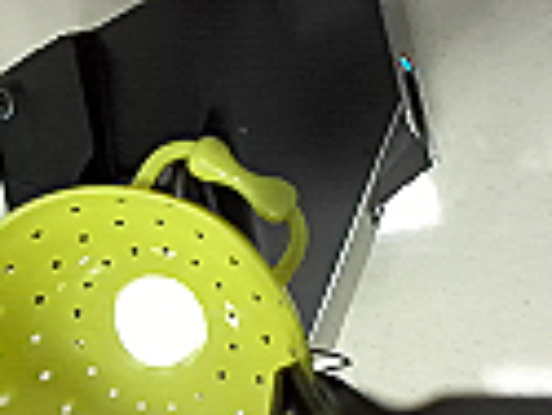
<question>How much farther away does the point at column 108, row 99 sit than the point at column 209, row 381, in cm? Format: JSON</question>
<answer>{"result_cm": 44.5}</answer>
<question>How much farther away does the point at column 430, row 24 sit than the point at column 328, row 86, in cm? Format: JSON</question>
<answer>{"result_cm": 21.9}</answer>
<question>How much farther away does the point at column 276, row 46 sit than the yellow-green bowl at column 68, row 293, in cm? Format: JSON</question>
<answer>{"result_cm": 30.8}</answer>
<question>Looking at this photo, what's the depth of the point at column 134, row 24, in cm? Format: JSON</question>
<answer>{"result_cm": 57.8}</answer>
